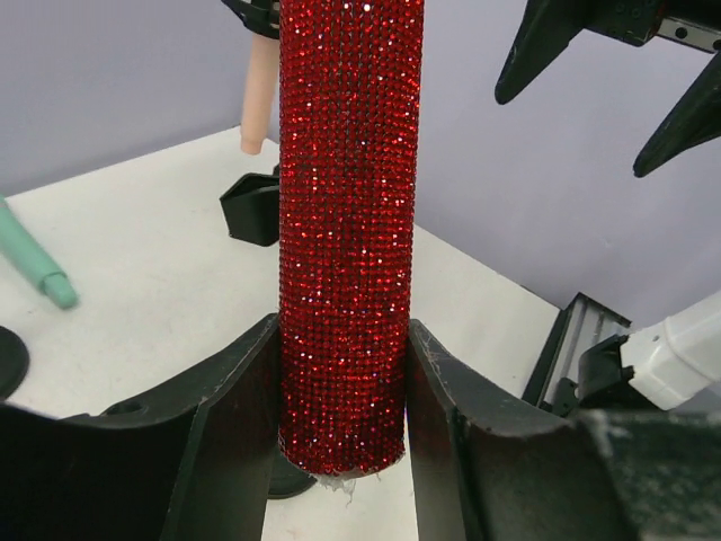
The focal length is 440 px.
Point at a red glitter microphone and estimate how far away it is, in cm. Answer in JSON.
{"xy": [349, 51], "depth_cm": 10.3}
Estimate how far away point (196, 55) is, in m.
0.749
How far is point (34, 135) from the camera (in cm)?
59.7
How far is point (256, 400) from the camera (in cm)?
10.7
